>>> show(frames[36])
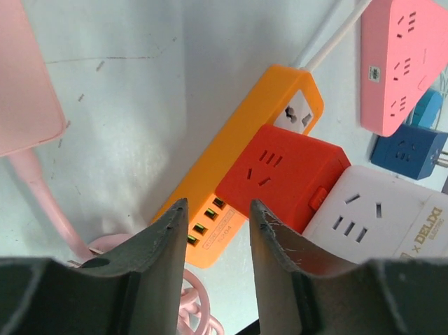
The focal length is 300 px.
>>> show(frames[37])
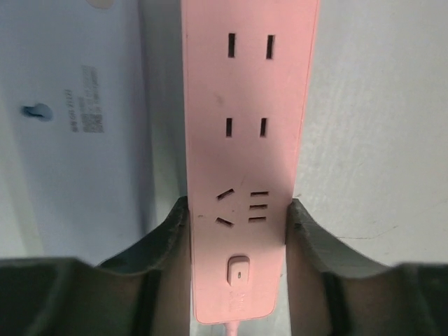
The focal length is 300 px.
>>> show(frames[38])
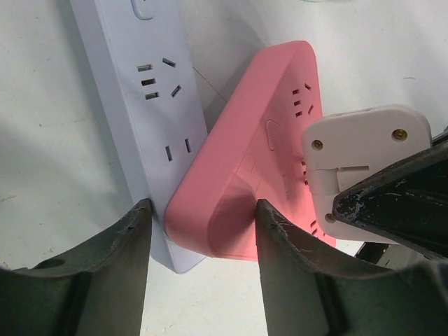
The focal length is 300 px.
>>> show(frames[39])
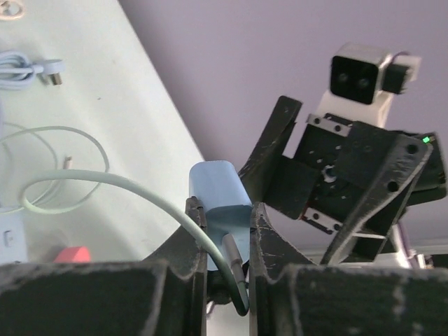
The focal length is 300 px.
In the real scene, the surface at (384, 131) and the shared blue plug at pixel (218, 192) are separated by 6.3 inches, point to point.
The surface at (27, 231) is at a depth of 16.0 inches.
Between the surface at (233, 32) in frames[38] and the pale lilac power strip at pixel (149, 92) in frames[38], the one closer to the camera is the pale lilac power strip at pixel (149, 92) in frames[38].
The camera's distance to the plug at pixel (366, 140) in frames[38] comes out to 5.5 inches.
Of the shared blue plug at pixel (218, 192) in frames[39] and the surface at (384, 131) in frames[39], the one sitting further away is the surface at (384, 131) in frames[39].
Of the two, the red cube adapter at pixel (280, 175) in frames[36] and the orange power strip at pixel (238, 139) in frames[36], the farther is the orange power strip.
